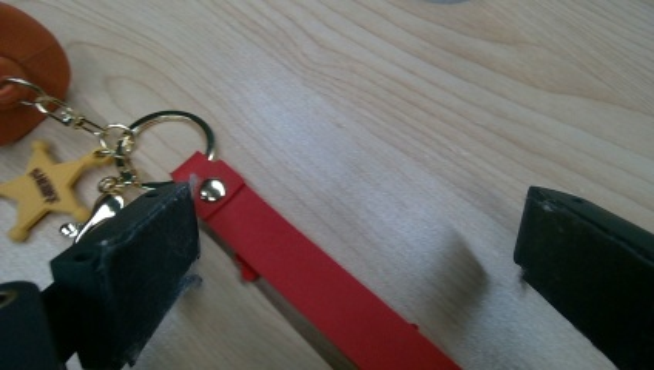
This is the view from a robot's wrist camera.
> What depth does the camera see the spot at column 454, row 182 at? Tell me briefly.
Looks like 11 cm.
> Tell which is farther away: the spot at column 195, row 261 or the spot at column 190, row 40. Answer in a sentence.
I'd go with the spot at column 190, row 40.
> Let me know whether the spot at column 264, row 211 is farther from the camera than 7 cm. Return a boolean.
True
> The spot at column 532, row 187 — depth? Tell me briefly.
8 cm or so.
> What's the depth to the spot at column 522, row 247? Tell me briefly.
Approximately 9 cm.
> For this image, determine the depth of the spot at column 267, row 250. Tell me briefly.
Estimated at 9 cm.
> So how far is the spot at column 264, row 211 from the spot at column 454, row 182? Tell me briefly.
Approximately 6 cm.
> In the actual world, the spot at column 267, row 250 is how far from the spot at column 195, row 261? Answer in a sentence.
It comes to 2 cm.
